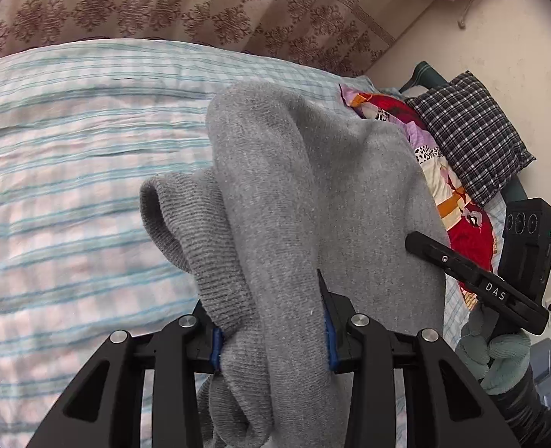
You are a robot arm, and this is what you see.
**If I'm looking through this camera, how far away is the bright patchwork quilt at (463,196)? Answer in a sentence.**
In camera coordinates, the bright patchwork quilt at (463,196) has a depth of 582 millimeters.

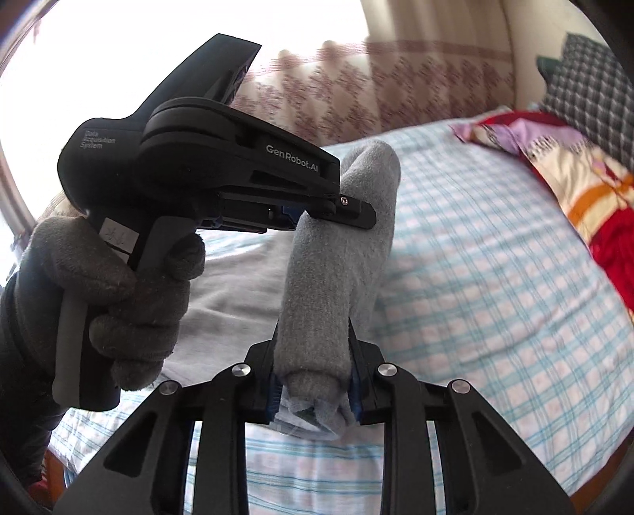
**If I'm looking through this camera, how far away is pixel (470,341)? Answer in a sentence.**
In camera coordinates, pixel (470,341) has a depth of 203 millimeters.

